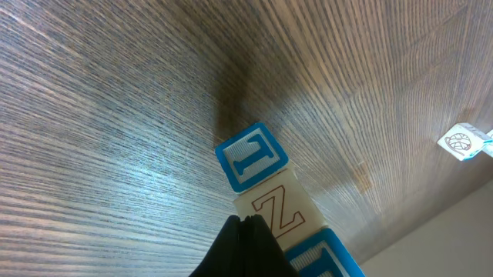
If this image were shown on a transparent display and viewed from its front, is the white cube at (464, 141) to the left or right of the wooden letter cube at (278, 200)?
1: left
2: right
2

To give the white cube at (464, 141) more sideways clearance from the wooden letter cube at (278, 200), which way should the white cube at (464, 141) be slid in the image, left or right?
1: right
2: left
1

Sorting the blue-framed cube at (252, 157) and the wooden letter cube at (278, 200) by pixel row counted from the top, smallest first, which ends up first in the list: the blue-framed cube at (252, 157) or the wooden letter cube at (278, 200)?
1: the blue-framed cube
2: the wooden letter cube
1

